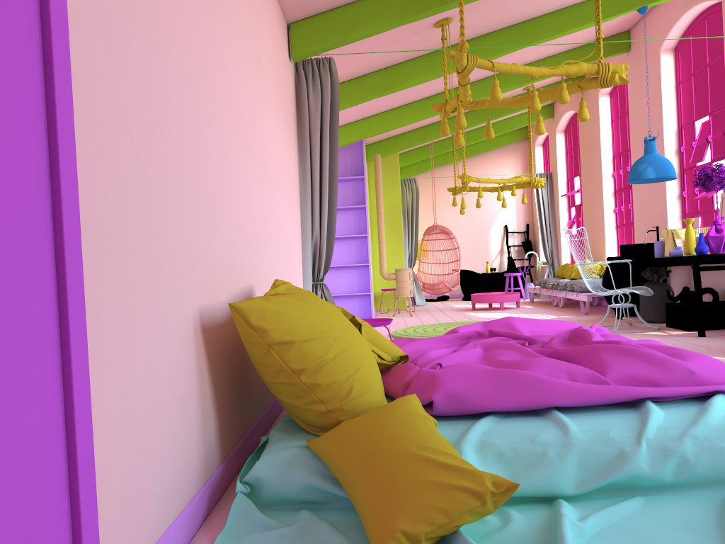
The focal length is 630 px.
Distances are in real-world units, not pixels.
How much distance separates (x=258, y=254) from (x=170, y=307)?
1.53 metres

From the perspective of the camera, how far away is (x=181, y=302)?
212 centimetres

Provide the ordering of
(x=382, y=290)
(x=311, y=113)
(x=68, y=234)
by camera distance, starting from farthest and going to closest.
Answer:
(x=382, y=290) → (x=311, y=113) → (x=68, y=234)

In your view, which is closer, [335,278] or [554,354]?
[554,354]

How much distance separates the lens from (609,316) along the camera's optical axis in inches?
351

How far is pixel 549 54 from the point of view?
29.7 ft

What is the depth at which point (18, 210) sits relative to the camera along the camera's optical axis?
1.21 metres

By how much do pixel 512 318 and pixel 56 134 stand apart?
3107 millimetres

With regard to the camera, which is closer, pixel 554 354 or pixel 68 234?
pixel 68 234

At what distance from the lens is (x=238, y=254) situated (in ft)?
9.89

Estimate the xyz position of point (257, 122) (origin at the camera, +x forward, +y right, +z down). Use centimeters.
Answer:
(368, -62, -92)

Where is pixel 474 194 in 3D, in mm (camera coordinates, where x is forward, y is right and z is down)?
(15464, 2746, -2088)

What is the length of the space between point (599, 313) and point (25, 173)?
925 centimetres

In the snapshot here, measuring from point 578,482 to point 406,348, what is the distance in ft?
4.59

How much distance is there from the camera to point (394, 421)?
2.14 metres

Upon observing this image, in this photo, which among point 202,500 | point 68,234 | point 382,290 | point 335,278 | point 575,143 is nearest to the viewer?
point 68,234

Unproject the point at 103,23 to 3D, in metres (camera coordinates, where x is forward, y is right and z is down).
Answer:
(1.61, -0.66, -0.66)

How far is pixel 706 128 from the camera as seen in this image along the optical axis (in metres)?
7.71

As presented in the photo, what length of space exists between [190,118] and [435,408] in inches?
57.4

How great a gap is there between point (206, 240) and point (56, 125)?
1.14m

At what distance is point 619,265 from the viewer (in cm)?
822

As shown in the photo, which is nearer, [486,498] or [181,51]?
[486,498]

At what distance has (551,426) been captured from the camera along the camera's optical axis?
2393mm
